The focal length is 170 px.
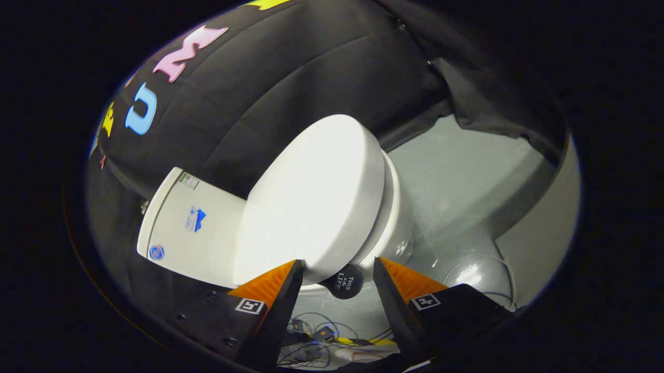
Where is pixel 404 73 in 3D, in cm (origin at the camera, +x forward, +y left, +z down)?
(50.0, -29.1, -59.0)

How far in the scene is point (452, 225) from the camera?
45.4 cm

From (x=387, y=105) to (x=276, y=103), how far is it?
46.7 centimetres

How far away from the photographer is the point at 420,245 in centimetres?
48.9

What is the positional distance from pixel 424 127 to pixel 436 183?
0.379m

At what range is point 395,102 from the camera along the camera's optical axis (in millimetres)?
621

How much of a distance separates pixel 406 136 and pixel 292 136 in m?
0.543

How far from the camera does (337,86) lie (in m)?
0.530

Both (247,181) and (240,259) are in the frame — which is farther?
(247,181)

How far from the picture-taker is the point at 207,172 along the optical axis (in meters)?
0.668

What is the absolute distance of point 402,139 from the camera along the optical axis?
761mm

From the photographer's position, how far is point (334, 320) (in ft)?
1.499

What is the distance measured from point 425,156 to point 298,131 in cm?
55.3

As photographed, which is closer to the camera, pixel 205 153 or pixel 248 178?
pixel 205 153

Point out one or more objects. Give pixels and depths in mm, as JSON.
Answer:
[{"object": "pale grey floor", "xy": [456, 171], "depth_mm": 529}]

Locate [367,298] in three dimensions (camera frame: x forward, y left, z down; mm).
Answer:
(457, -103, 402)

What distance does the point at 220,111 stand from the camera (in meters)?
0.481
